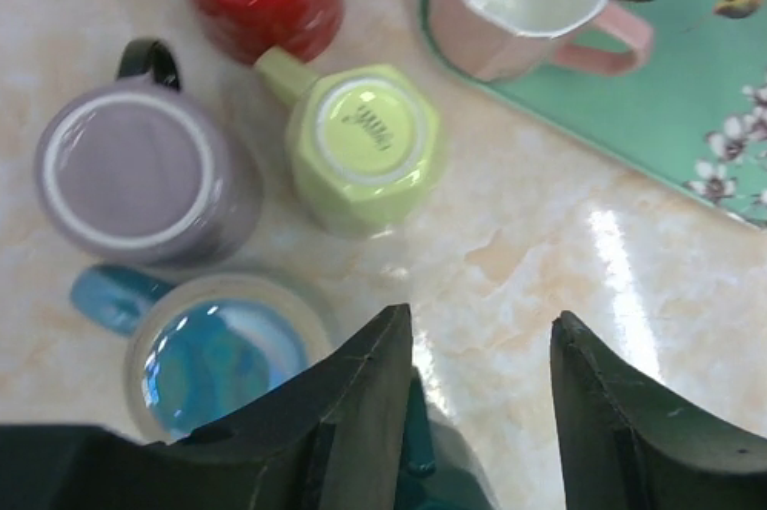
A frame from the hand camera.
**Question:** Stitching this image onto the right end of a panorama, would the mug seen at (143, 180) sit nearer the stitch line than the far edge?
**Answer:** yes

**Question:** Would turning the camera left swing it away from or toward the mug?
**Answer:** toward

